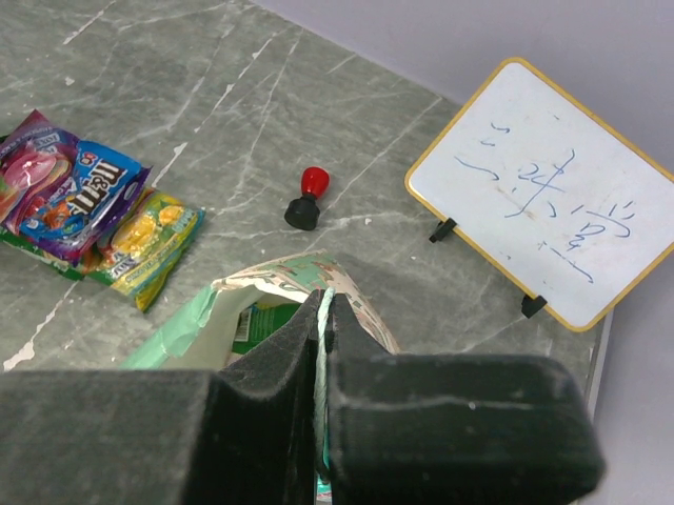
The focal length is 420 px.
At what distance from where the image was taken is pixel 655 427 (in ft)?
1.501

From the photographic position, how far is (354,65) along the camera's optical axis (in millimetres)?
637

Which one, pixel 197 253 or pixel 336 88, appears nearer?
pixel 197 253

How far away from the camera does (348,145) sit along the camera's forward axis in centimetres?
58.3

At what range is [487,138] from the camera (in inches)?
20.37

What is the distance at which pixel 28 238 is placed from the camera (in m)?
0.405

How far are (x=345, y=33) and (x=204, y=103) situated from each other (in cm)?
24.2

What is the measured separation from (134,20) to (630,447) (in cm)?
86.1

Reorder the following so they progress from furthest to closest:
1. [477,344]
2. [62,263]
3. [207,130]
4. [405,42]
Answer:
1. [405,42]
2. [207,130]
3. [477,344]
4. [62,263]

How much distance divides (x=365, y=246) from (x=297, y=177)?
13.1cm

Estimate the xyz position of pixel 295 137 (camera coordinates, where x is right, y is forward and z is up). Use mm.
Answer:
(-69, 574, 156)

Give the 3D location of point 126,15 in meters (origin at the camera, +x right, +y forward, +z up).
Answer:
(-0.319, 0.599, 0.343)

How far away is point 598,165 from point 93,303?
608 mm

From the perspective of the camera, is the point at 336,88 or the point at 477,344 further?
the point at 336,88

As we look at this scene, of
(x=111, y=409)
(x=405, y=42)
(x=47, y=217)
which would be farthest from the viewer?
(x=405, y=42)

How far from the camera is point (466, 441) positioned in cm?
3.7

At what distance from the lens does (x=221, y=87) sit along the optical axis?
582 mm

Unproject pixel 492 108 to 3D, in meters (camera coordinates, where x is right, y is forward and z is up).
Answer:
(0.184, 0.514, 0.175)

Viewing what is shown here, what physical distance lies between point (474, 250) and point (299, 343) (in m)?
0.496

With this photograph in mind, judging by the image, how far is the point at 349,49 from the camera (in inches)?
25.44

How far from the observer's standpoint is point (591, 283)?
50.5cm

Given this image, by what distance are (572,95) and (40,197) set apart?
2.141 ft
